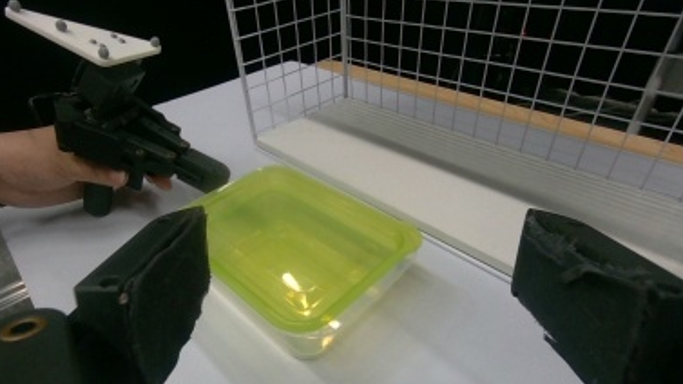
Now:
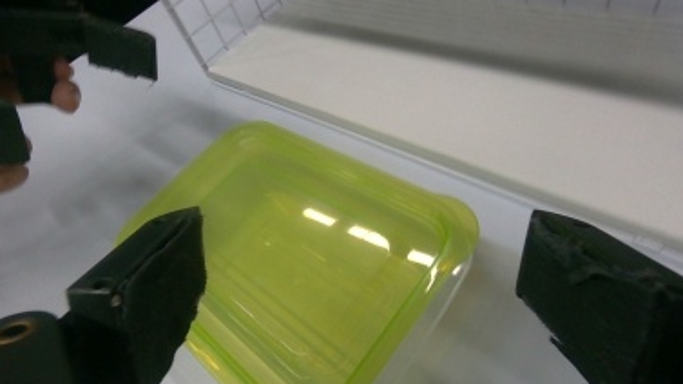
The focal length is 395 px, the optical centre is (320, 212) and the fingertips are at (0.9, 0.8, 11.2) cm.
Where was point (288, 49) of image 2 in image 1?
[322, 138]
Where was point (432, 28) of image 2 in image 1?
[428, 146]
